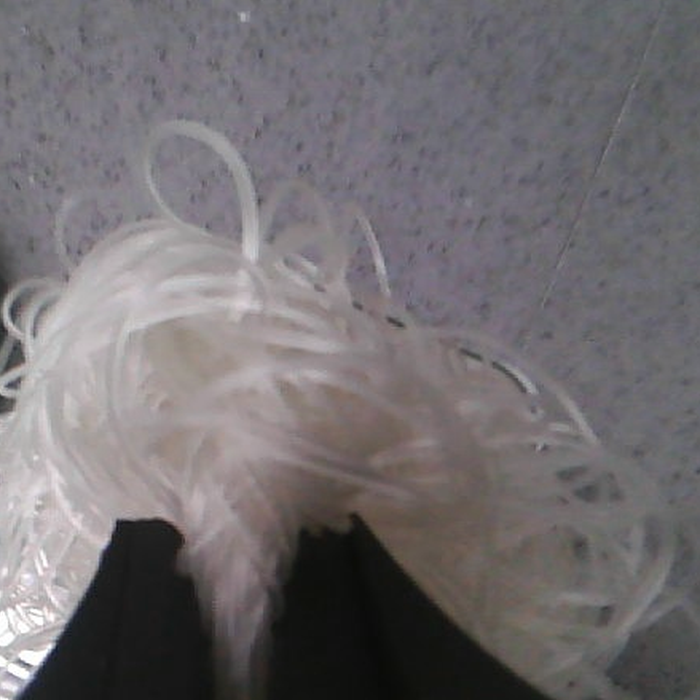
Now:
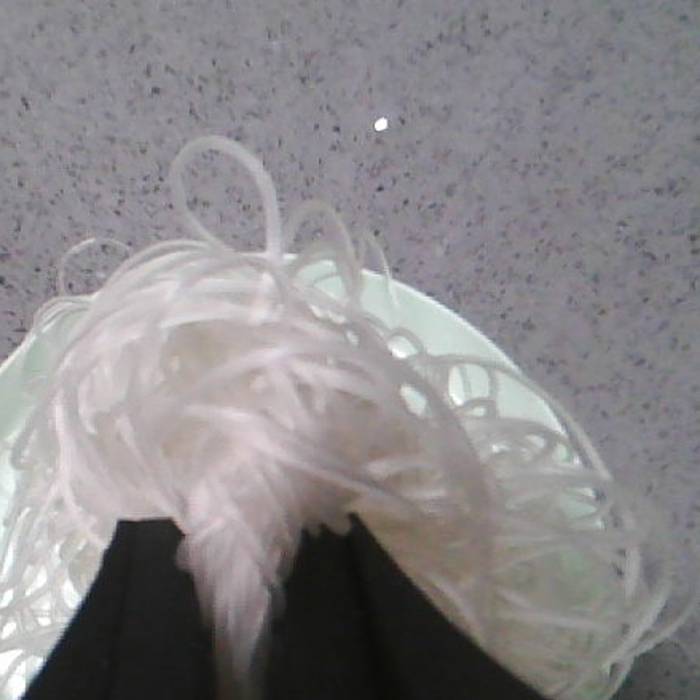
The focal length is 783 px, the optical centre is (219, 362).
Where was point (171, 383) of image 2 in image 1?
moved
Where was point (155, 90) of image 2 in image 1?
out of view
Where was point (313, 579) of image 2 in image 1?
on the gripper
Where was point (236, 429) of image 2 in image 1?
moved
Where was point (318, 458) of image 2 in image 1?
moved
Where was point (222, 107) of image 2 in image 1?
out of view
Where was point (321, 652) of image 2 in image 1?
on the gripper
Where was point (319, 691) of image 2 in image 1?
on the gripper
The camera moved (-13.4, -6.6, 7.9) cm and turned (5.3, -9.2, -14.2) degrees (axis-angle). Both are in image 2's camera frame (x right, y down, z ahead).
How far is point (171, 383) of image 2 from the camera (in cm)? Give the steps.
Same point in image 1: it moved, so can't triangulate
Estimated depth ~ 12.9 cm
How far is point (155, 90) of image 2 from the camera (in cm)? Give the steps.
Same point in image 1: out of view, so can't triangulate
Estimated depth ~ 30.6 cm
